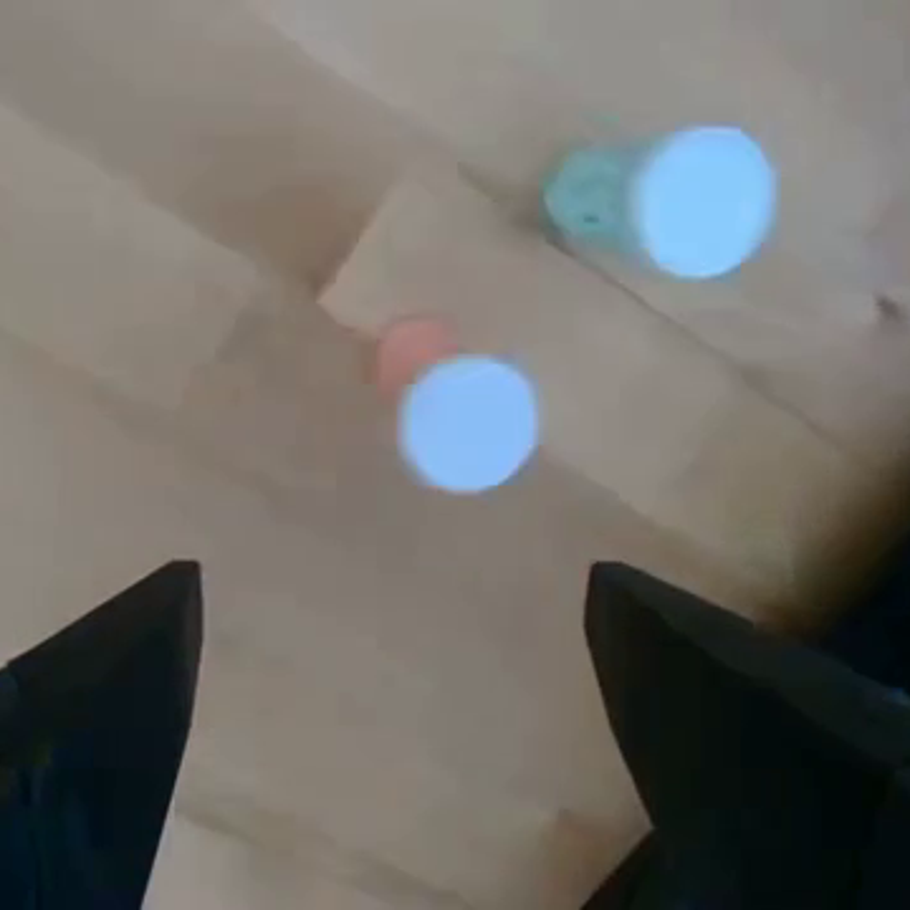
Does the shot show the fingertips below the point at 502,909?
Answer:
no
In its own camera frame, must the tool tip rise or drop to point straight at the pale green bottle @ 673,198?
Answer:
up
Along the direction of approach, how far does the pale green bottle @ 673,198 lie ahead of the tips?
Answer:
4.8 cm
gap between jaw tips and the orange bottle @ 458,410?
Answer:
5.1 cm
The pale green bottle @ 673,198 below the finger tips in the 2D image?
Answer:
no
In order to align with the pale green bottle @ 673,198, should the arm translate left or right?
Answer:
right
